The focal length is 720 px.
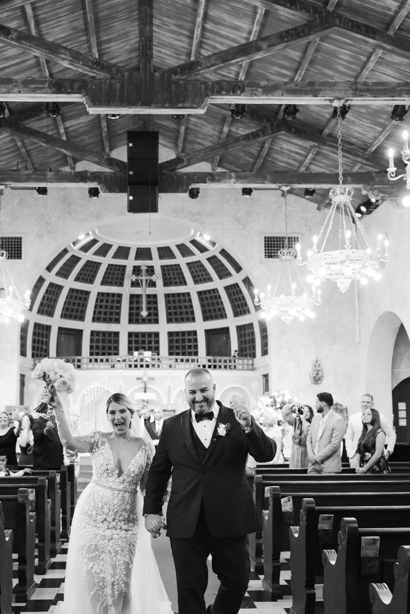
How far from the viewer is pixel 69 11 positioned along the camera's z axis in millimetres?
13321

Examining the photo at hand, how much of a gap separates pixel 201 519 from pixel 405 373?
1808 cm

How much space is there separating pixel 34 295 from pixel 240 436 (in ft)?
62.6

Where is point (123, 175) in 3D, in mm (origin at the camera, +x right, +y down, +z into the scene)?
(-1825, -2927, 16147)

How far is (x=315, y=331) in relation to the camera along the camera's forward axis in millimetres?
21632

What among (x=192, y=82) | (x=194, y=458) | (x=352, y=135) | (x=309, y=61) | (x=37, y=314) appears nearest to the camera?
(x=194, y=458)

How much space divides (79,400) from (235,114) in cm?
1182

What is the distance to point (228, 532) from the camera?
3882 millimetres

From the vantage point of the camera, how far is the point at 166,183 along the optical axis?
51.0ft

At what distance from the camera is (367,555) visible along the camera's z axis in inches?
163

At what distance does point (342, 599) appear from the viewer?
415 centimetres

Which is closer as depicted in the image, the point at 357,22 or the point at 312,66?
the point at 357,22

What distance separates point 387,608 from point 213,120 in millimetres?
16312

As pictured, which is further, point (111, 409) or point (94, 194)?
point (94, 194)

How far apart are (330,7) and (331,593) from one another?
33.3ft

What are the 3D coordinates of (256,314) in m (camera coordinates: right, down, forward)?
(1.69, 0.27, 23.89)

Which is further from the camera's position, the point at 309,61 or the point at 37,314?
the point at 37,314

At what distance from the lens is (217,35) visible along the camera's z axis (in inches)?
569

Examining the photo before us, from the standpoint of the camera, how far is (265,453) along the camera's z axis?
3923mm

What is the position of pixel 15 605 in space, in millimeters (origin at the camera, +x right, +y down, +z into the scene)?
(-1605, 2528, 5875)

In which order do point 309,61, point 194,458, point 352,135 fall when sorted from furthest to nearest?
point 352,135 > point 309,61 > point 194,458

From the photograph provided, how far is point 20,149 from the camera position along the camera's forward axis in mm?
19085

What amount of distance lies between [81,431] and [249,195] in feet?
29.5
